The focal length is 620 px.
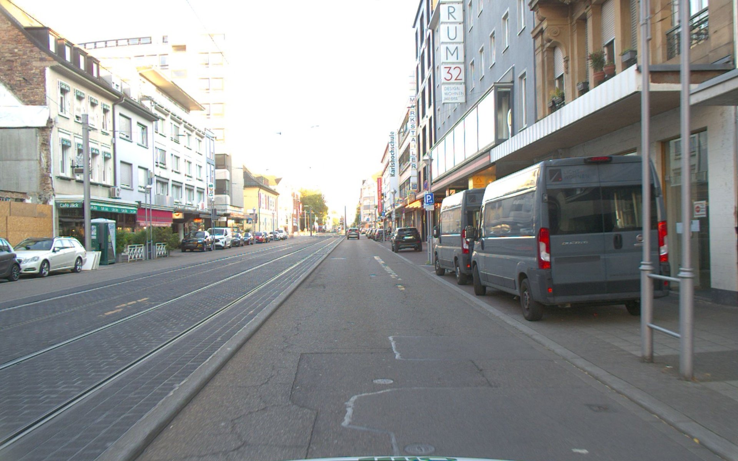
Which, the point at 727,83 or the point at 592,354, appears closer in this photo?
the point at 592,354

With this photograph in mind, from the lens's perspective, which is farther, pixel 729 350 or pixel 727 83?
pixel 727 83

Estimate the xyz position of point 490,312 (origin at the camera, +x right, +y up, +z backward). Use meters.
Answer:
(2.12, -1.50, -11.37)

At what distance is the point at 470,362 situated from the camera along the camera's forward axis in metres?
7.24

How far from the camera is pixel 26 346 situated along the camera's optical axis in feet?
26.1

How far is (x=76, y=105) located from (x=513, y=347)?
35.7m

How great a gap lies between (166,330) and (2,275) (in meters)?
15.6

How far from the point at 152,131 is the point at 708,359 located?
49.8 meters

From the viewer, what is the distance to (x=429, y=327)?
31.5 feet

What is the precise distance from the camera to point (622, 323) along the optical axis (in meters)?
9.44

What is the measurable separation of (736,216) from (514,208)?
12.6ft

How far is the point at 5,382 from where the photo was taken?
601 cm

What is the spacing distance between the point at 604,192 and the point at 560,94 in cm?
1113

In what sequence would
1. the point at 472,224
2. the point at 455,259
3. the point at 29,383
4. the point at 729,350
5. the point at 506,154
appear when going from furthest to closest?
the point at 506,154 → the point at 455,259 → the point at 472,224 → the point at 729,350 → the point at 29,383

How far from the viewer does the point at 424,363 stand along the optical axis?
23.5 feet

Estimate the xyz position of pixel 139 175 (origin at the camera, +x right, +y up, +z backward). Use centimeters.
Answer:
(-1800, 375, -4738)

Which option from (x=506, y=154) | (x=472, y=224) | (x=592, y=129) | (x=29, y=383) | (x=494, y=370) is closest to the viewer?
(x=29, y=383)

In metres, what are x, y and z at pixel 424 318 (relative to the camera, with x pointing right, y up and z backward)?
(0.84, -1.50, -10.66)

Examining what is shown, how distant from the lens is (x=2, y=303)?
44.2 ft

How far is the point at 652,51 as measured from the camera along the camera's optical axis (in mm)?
6931

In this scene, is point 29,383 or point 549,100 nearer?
point 29,383

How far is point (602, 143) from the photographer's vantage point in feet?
54.1

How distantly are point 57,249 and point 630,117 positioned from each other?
21.7 m
